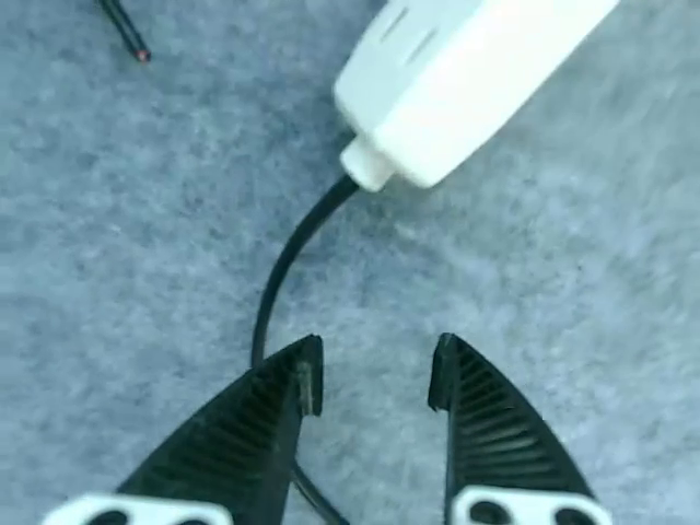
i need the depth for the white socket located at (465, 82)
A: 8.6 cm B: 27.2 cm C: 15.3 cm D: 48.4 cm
A
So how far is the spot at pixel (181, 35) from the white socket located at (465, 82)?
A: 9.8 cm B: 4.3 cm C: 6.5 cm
C
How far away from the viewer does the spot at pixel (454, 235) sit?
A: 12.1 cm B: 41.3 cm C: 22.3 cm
A
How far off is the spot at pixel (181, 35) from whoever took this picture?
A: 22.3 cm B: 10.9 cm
B
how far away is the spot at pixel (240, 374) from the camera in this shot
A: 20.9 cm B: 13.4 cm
B
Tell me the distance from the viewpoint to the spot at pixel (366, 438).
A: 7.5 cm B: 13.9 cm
B
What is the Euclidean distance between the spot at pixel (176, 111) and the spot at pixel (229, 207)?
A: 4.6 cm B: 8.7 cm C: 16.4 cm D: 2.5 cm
D
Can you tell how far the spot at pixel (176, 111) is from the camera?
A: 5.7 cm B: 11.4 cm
B
